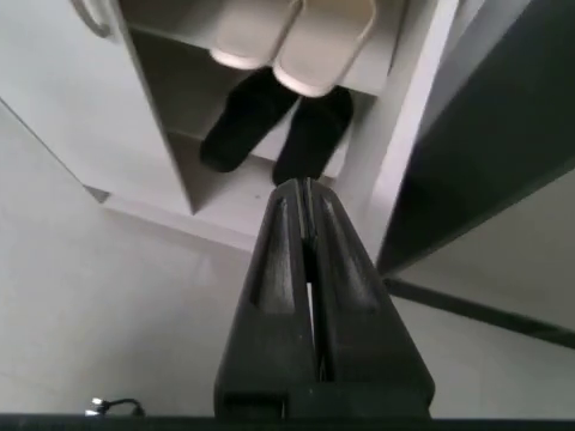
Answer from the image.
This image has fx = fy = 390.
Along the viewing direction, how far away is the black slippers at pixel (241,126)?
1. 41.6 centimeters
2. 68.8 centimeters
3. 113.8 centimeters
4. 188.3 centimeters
2. 68.8 centimeters

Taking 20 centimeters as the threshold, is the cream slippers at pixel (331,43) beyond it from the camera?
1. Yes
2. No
1. Yes

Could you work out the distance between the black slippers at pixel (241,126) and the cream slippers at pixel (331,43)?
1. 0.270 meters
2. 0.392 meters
1. 0.270 meters

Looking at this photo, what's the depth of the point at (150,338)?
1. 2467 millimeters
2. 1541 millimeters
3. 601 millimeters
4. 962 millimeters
4. 962 millimeters

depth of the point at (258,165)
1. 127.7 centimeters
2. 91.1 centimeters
2. 91.1 centimeters

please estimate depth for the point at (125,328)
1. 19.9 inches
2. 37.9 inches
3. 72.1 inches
2. 37.9 inches

